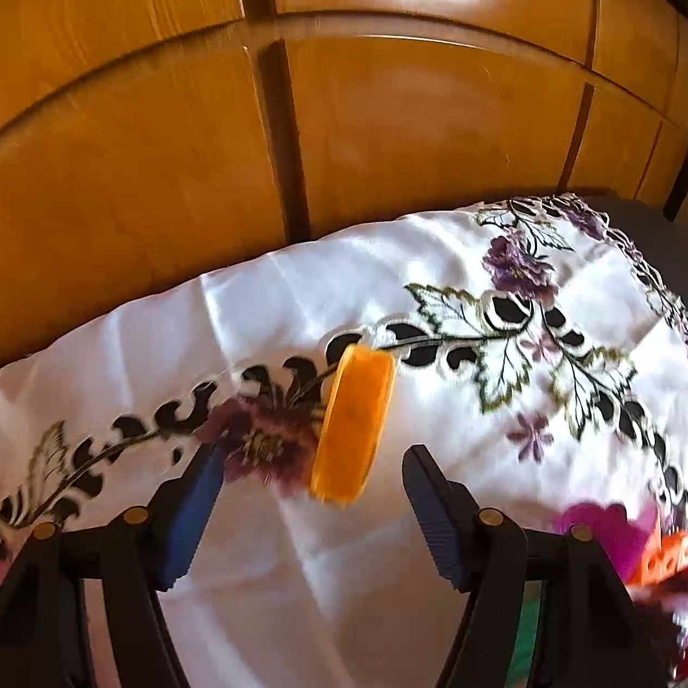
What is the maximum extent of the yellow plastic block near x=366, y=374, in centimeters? 6.9 cm.
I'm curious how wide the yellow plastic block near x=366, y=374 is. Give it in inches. I'd say 0.9 in.
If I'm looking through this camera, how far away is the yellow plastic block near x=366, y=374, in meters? The yellow plastic block near x=366, y=374 sits about 0.146 m away.
